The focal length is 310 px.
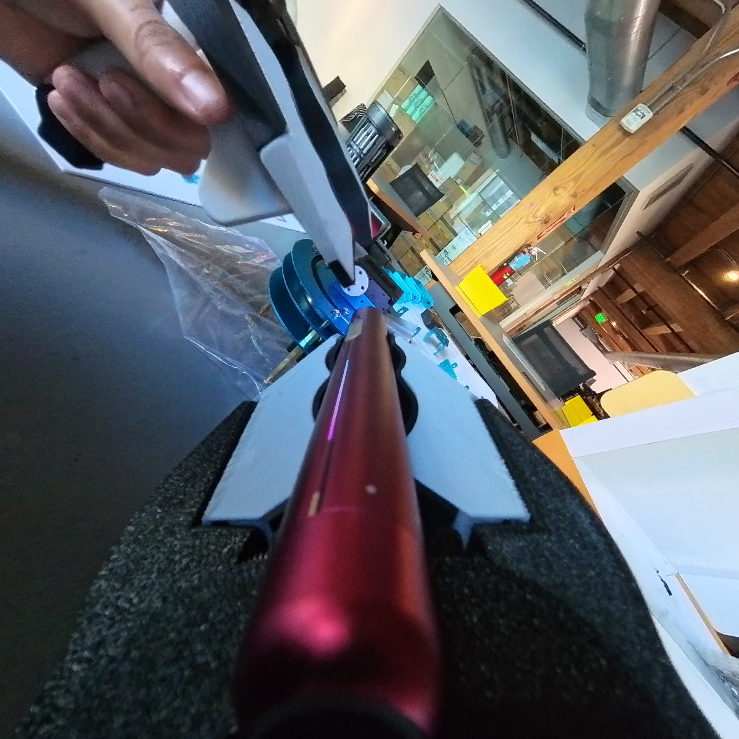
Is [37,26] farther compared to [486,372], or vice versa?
[486,372]

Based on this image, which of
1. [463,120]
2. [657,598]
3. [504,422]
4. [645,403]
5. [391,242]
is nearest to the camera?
[504,422]

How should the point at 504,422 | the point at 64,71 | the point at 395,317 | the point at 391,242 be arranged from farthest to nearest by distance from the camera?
the point at 391,242
the point at 395,317
the point at 64,71
the point at 504,422

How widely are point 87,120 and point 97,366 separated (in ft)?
0.363

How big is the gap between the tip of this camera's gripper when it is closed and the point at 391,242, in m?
2.560

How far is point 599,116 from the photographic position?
3.207m

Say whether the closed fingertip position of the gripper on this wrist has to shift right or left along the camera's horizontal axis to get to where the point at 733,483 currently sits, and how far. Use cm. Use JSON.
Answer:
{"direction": "right", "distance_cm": 47.4}

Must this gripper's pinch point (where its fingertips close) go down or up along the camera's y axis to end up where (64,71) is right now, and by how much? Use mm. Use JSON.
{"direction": "up", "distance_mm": 108}

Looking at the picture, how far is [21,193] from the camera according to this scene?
0.174 m

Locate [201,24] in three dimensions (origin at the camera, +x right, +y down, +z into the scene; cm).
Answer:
(-5.1, -10.5, 9.5)

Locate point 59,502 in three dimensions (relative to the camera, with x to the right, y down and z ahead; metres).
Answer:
(-0.113, 0.049, 0.113)

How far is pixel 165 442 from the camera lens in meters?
0.151

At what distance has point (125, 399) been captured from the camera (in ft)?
0.491

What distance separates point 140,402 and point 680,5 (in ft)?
12.405

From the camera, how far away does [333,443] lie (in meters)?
0.063

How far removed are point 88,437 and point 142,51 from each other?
14.6 cm

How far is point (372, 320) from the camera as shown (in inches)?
5.56

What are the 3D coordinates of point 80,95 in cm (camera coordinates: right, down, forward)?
(-12.3, -11.7, 13.2)

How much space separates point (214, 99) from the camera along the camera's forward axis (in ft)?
0.367

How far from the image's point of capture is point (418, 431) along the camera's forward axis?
83mm

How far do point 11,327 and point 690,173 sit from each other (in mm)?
5625

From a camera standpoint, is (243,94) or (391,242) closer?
(243,94)

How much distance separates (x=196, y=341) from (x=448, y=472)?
0.607 ft

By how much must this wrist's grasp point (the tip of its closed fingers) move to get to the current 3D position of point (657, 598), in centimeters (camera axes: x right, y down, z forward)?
(35.9, 30.0, 23.4)

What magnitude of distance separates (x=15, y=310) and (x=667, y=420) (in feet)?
1.891

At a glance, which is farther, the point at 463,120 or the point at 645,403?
the point at 463,120

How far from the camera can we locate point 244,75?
10.2 centimetres
